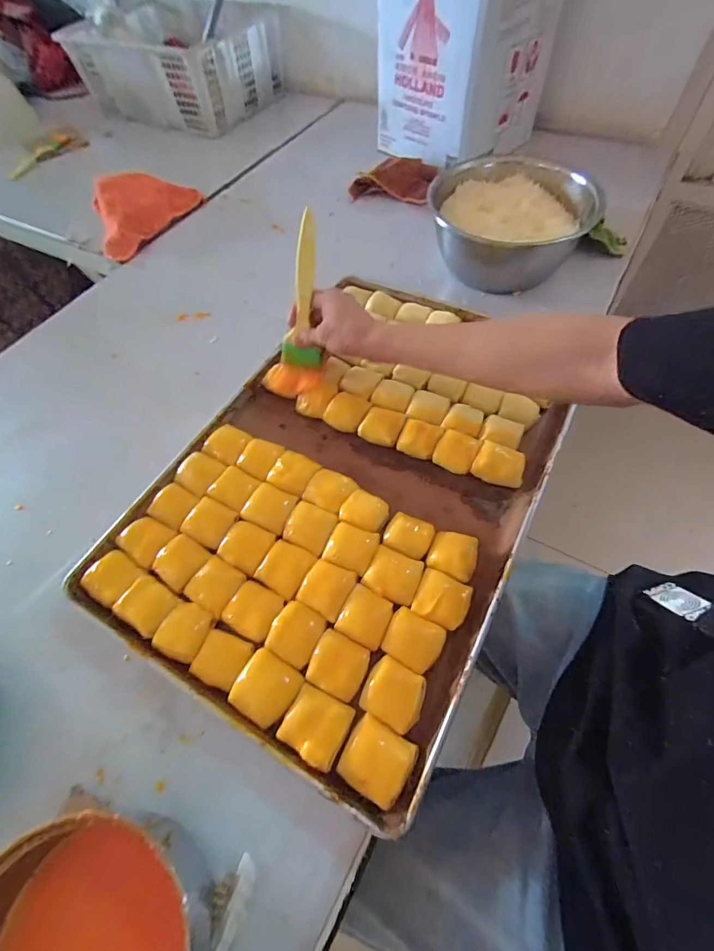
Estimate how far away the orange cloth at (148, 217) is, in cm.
79.3
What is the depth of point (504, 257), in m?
0.596
